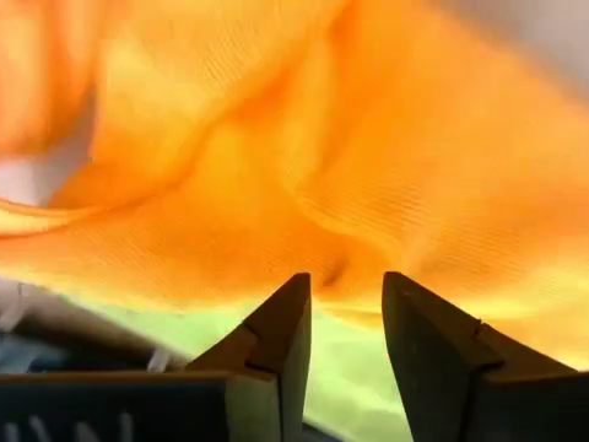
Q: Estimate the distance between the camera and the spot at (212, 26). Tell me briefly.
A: Around 13.2cm.
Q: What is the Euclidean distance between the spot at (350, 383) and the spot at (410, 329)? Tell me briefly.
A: 19.8cm
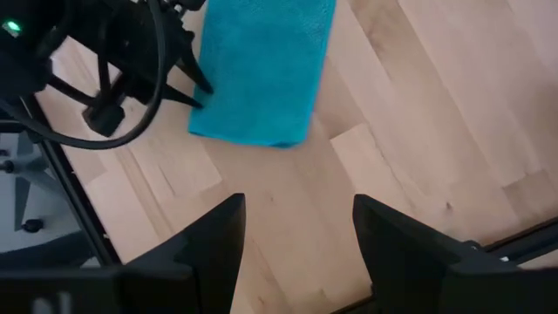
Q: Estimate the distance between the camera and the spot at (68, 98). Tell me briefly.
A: Around 38.9cm.
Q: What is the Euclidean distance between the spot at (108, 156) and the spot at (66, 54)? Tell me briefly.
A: 15.1cm
